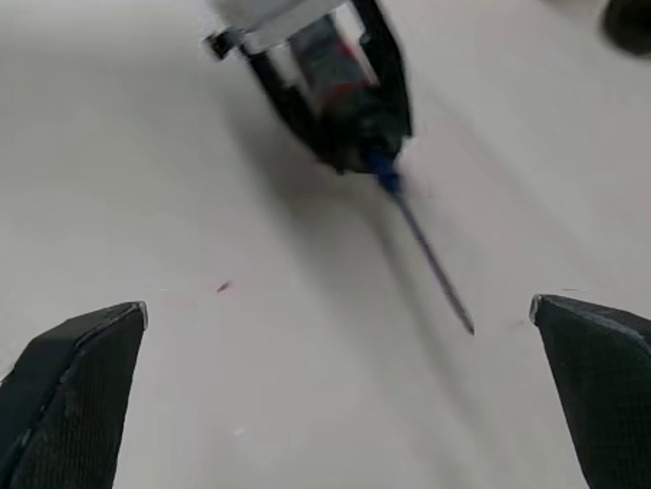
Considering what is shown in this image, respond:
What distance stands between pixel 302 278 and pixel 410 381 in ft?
0.23

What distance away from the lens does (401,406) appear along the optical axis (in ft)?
0.81

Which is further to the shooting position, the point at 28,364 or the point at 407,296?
the point at 407,296

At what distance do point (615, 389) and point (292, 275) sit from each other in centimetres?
20.6

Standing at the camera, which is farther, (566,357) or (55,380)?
(566,357)

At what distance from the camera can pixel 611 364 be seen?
0.266 feet

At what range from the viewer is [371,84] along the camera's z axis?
275 millimetres

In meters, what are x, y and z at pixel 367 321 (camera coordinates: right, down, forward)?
(0.019, 0.036, 0.269)

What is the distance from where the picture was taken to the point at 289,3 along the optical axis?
18.4 cm

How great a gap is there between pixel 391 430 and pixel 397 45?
178 millimetres

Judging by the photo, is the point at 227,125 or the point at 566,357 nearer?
the point at 566,357

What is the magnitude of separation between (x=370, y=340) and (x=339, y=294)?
0.090 feet

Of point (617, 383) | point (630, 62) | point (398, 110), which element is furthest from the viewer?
point (630, 62)

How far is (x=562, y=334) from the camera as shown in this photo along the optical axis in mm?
95

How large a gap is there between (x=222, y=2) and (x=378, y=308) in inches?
6.14

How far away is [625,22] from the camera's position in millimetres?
459

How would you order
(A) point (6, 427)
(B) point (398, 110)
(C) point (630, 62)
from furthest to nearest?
(C) point (630, 62), (B) point (398, 110), (A) point (6, 427)

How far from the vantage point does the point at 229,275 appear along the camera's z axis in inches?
10.70

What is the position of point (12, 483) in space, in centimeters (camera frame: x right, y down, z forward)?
(-3.1, 2.4, 5.3)

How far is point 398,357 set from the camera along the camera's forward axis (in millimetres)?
261

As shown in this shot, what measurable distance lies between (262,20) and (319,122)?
94 millimetres

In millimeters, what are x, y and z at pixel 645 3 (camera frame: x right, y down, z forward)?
(239, -180, 447)

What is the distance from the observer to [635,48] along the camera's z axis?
46.0cm
